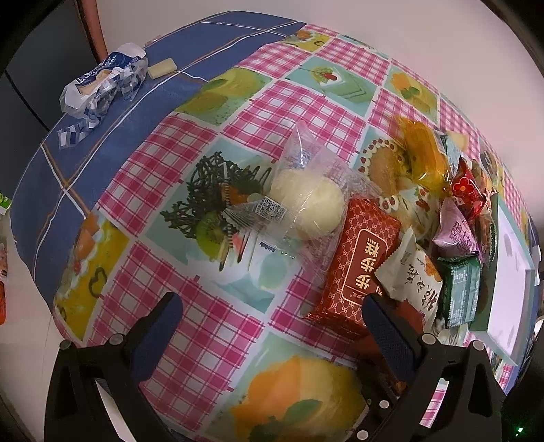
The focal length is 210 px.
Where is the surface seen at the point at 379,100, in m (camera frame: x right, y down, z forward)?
(0.153, -0.175, 0.238)

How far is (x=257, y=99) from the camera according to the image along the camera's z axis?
0.207 m

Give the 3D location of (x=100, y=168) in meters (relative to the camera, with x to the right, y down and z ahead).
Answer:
(-0.181, -0.059, 0.163)

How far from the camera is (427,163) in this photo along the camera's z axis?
166 mm

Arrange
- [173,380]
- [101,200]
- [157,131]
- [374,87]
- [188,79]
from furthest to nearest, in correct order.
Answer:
1. [374,87]
2. [188,79]
3. [157,131]
4. [101,200]
5. [173,380]

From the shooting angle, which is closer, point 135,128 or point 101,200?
point 101,200

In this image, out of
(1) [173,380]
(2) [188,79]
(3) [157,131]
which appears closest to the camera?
(1) [173,380]

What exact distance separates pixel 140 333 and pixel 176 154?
0.157 meters

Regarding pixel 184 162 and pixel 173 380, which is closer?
pixel 173 380

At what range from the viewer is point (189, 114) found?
190mm

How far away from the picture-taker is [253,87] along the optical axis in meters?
0.213

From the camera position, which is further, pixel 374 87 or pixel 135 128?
pixel 374 87

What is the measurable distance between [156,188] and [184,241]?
55mm

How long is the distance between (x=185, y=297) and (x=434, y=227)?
0.819 ft

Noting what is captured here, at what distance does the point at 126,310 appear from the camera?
12.6 cm

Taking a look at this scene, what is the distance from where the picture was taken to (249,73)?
0.732 ft

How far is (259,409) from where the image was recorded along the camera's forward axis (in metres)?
0.111

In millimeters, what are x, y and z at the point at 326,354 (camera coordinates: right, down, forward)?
(42, 100, 132)

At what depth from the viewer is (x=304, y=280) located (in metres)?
0.151

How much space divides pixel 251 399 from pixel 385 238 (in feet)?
0.551

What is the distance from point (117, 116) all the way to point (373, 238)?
0.312 m

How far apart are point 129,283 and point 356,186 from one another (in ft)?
0.693

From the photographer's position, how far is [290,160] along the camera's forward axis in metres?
0.145
